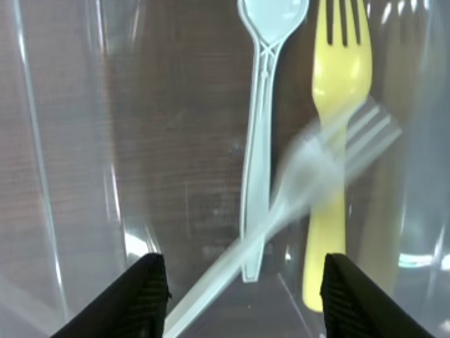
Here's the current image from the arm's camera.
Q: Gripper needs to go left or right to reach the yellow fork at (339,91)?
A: right
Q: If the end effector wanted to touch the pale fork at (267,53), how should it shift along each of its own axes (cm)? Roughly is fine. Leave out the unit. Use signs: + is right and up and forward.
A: [+1, +3, +10]
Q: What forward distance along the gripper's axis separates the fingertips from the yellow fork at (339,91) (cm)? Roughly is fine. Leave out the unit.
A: 9
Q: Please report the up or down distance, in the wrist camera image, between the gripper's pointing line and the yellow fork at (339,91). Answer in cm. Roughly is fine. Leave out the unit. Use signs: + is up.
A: +1
